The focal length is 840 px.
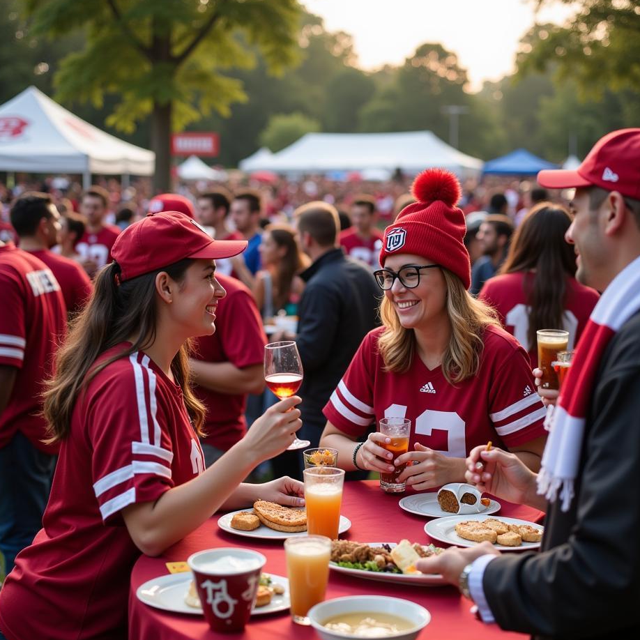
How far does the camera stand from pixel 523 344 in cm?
554

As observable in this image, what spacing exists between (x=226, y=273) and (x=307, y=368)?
9.66 feet

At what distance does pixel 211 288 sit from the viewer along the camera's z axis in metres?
2.92

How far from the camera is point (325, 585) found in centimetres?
219

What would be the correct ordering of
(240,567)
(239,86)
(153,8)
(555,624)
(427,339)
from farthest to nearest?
(239,86) → (153,8) → (427,339) → (240,567) → (555,624)

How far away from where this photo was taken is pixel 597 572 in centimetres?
166

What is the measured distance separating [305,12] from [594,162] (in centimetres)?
2324

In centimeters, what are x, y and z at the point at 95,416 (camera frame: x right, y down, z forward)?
(-69, 30, 256)

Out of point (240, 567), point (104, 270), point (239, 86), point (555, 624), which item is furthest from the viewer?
point (239, 86)

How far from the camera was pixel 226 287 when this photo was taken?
15.9ft

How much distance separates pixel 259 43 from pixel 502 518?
19636 mm

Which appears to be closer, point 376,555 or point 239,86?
point 376,555

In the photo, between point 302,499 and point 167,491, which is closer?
point 167,491

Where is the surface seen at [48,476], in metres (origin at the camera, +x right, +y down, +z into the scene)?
(-1.71, 0.98, 5.23)

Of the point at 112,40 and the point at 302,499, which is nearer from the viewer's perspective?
the point at 302,499

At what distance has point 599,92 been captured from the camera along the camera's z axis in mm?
23584

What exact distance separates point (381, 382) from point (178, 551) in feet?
4.36

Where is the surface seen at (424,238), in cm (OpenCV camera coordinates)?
(44, -34, 355)

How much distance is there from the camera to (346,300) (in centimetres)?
604

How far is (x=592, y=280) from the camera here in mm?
1911

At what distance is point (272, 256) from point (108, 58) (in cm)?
1298

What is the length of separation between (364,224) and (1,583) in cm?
684

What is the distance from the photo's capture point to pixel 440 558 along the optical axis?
6.94 feet
